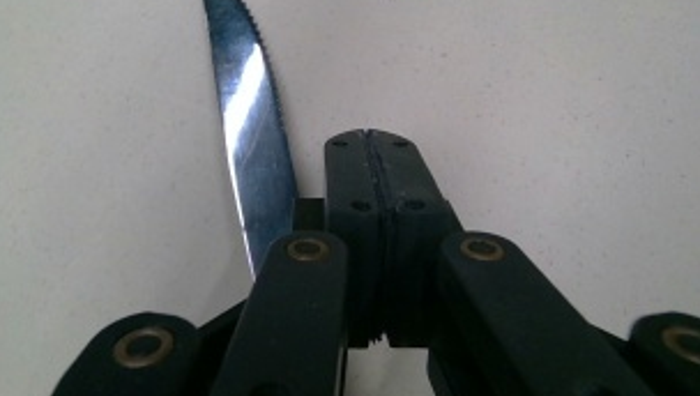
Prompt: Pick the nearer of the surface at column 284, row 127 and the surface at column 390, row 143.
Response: The surface at column 390, row 143 is in front.

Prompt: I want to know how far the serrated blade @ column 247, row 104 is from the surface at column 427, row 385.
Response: About 3.2 inches apart.

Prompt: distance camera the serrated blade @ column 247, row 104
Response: Roughly 5.0 inches.

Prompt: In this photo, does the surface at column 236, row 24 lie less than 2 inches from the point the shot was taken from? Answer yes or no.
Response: no

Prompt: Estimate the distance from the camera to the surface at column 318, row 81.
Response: Approximately 5.1 inches.

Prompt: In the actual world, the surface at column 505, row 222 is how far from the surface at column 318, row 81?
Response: About 2.3 inches apart.

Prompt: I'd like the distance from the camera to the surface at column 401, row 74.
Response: Approximately 5.2 inches.

